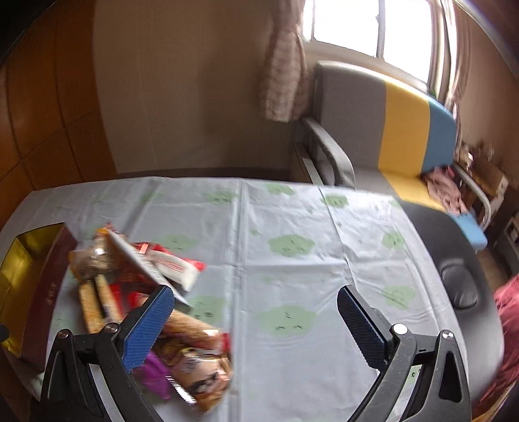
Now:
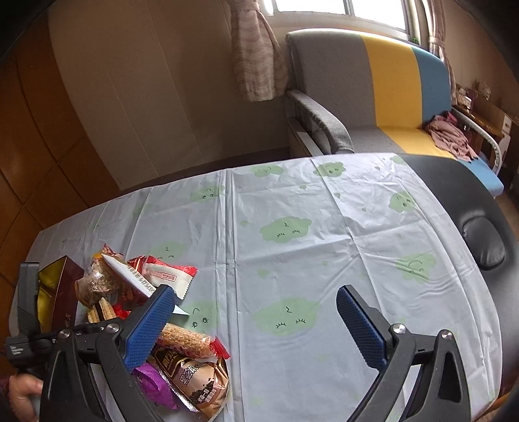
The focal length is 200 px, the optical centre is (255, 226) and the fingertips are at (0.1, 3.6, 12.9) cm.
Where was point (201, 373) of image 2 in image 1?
[204, 364]
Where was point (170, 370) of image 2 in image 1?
[171, 359]
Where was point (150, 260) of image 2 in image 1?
[158, 248]
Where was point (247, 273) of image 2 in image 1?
[253, 277]
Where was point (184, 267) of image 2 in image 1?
[193, 261]
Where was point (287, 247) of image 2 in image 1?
[291, 261]
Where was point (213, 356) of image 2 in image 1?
[218, 349]
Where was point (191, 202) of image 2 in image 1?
[204, 202]
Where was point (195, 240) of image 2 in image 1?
[205, 238]
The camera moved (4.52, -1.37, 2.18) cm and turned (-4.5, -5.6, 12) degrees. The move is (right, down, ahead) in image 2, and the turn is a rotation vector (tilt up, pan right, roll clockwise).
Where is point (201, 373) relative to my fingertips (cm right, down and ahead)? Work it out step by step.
Match in image 1: (204, 364)
Lens distortion: too large to triangulate
Depth by eye ~ 14.2 cm
Right of the camera ~ -4.9 cm
Down from the camera ~ 13.5 cm
Offset = (right, down, depth) - fingertips = (-4.9, 13.5, 14.2) - (0.1, 3.6, 12.9) = (-5.0, 9.9, 1.3) cm
Between the fingers? no
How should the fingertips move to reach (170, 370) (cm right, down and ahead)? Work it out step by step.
Match in image 1: (171, 359)
Lens distortion: too large to triangulate
Depth by eye ~ 14.9 cm
Right of the camera ~ -8.5 cm
Down from the camera ~ 14.6 cm
Offset = (right, down, depth) - fingertips = (-8.5, 14.6, 14.9) - (0.1, 3.6, 12.9) = (-8.6, 11.0, 2.0) cm
Between the fingers? no
